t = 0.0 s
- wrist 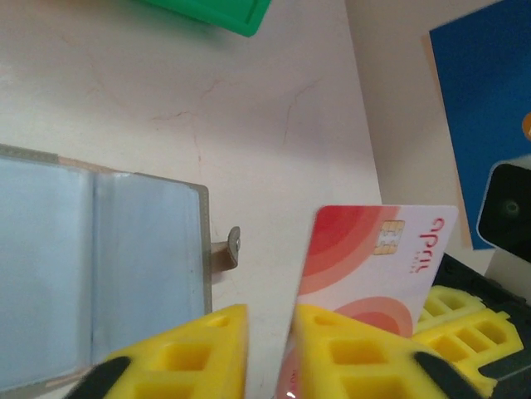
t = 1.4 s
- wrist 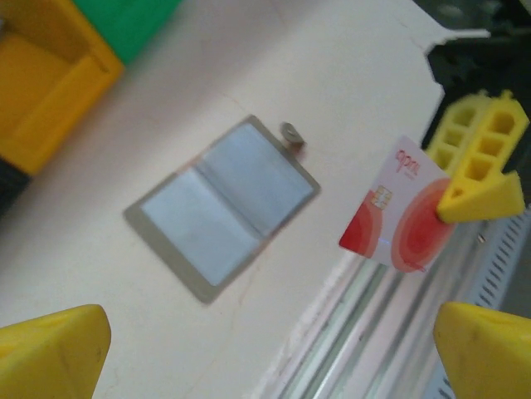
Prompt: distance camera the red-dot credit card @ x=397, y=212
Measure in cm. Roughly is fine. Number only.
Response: 15

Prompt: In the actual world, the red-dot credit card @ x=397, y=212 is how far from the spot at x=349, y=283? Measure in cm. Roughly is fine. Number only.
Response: 18

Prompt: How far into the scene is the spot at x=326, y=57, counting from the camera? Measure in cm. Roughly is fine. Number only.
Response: 38

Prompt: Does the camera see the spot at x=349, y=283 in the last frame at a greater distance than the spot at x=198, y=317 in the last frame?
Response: Yes

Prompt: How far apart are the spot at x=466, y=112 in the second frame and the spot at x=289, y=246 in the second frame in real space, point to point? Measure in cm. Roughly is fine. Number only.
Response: 18

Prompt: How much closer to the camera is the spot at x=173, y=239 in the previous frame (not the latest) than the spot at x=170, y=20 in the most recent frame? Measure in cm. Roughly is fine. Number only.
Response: 14

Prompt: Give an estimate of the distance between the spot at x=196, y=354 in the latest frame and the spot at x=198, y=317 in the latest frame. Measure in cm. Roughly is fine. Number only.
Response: 3

